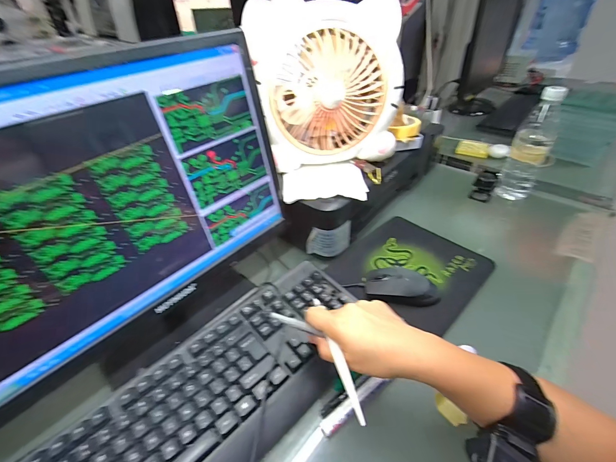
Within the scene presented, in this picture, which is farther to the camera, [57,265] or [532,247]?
[532,247]

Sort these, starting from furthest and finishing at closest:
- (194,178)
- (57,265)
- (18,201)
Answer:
1. (194,178)
2. (57,265)
3. (18,201)

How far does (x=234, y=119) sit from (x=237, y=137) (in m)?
0.023

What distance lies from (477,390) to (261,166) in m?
0.371

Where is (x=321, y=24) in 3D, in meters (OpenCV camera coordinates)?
(0.019, -0.295, 0.420)

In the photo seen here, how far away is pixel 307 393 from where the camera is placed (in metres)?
0.356

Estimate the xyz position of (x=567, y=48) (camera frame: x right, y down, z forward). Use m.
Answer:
(1.128, -0.796, 1.287)

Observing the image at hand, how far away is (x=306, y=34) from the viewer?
0.424 metres

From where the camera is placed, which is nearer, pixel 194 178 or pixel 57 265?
pixel 57 265

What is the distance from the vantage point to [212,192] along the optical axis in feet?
1.296

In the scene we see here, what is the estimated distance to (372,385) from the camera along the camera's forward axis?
351mm

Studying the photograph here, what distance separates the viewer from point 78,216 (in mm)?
294

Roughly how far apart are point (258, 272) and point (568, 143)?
866 mm

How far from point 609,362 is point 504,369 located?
452 millimetres

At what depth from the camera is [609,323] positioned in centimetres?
51.8

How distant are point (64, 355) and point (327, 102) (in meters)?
0.471

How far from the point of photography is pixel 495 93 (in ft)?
3.547

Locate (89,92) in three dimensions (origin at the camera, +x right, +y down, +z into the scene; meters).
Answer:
(-0.205, -0.130, 0.275)

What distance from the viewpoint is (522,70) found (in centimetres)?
125.8

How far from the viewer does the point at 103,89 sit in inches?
11.12

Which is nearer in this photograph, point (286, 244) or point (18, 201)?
point (18, 201)

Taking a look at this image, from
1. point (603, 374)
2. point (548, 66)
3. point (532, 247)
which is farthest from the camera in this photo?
point (548, 66)

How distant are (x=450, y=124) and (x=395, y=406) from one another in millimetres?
1101
